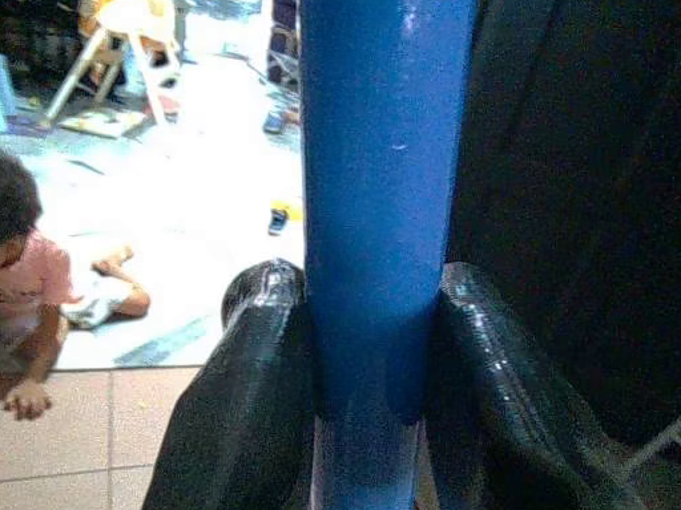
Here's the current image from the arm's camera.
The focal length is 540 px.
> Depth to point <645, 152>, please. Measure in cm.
~101.9cm
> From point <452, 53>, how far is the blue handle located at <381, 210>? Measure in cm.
~2.1cm
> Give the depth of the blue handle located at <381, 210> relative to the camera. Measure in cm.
~7.1cm
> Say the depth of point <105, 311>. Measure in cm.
~122.3cm
